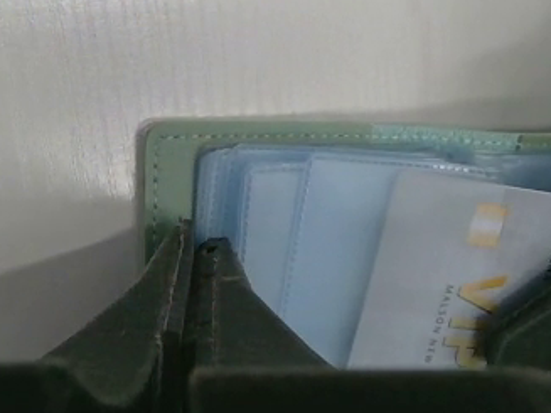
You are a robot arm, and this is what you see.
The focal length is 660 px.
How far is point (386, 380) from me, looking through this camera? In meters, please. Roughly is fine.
Around 0.03 m
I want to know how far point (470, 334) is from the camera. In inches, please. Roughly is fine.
Around 7 in
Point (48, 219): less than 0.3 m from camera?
Yes
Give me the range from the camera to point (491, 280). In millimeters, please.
Around 171 mm
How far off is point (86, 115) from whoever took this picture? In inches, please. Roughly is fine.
Around 5 in
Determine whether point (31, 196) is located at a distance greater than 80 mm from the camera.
Yes
